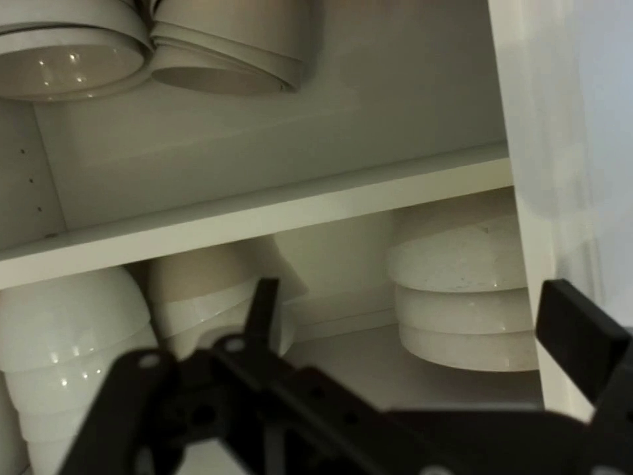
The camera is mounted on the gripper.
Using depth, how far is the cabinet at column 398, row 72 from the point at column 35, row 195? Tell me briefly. My estimate is 17.0 inches.
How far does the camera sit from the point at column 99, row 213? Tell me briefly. It's 23.2 inches away.
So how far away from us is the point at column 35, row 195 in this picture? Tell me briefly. It's 21.1 inches away.
